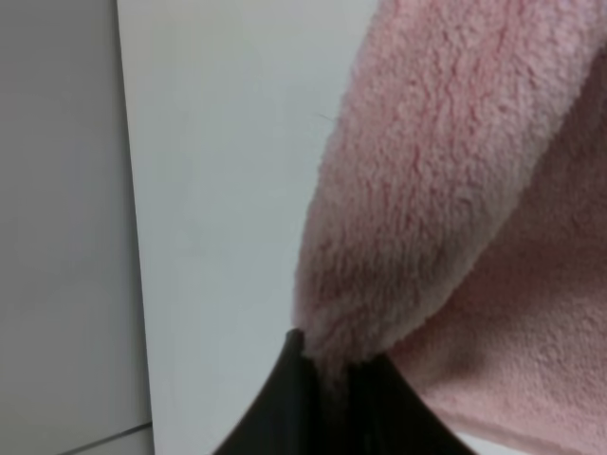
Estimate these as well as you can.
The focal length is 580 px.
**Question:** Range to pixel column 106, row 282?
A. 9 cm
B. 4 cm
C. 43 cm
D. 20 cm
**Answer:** C.

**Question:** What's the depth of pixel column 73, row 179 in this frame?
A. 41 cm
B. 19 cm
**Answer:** A.

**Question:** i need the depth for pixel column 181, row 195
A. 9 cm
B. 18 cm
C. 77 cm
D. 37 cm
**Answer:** D.

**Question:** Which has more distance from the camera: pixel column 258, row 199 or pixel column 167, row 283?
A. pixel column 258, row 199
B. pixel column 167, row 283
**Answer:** B.

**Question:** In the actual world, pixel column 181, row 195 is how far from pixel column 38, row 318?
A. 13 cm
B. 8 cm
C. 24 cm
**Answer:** A.

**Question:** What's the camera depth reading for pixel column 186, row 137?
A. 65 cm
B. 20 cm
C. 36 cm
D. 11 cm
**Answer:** C.

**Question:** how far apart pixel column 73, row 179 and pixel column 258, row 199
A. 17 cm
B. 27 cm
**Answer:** A.

